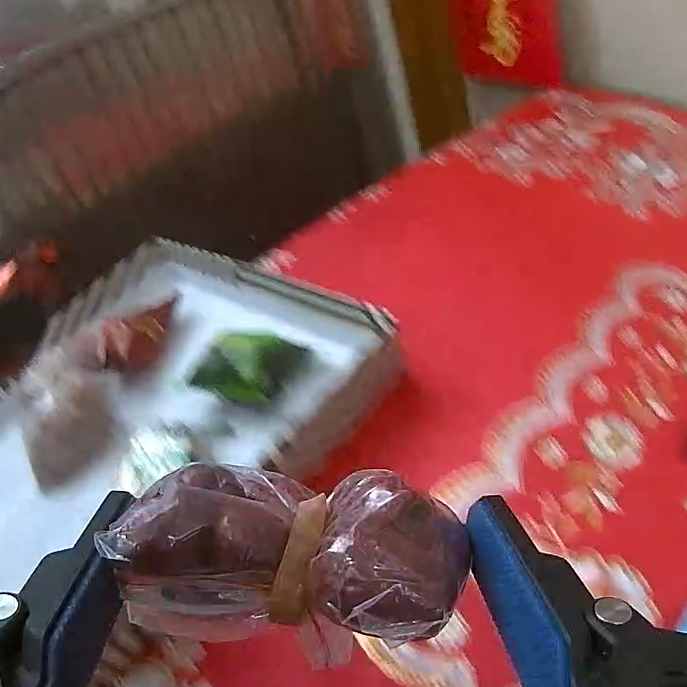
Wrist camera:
Query: Does the green biscuit packet seen at (250, 370) measure less than 2 centimetres from side to side? Return a boolean.
Result: False
